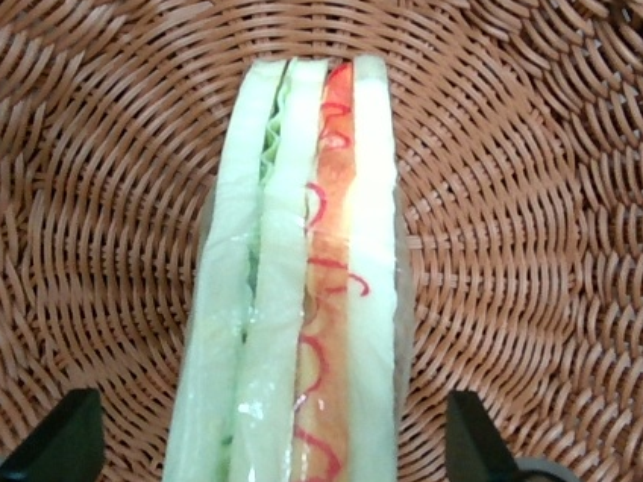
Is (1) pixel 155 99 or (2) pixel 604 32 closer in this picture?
(2) pixel 604 32

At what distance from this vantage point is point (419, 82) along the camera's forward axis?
0.214 m

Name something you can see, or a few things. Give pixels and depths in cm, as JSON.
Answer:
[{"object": "reddish-brown wicker basket", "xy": [17, 188], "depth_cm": 21.9}, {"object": "sandwich", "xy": [297, 340], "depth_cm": 13.7}]

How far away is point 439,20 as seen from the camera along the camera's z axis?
0.214 meters

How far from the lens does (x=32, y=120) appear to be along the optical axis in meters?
0.213

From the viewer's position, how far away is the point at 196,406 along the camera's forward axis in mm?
129

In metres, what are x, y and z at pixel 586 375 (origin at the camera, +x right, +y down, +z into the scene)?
(0.102, 0.051, 0.228)

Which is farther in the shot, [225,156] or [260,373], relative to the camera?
[225,156]

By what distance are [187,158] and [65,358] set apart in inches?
3.59

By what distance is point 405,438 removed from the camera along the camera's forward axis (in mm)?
238

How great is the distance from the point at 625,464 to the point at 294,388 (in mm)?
144

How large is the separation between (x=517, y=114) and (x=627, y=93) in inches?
1.50

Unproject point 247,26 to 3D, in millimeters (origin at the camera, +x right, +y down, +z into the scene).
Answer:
(-27, -78, 209)

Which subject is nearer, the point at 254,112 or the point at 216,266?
the point at 216,266

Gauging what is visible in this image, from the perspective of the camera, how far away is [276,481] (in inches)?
4.74

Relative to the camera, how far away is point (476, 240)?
224 millimetres

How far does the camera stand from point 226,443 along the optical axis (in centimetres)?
12.4

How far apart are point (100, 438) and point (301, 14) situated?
15.3 centimetres
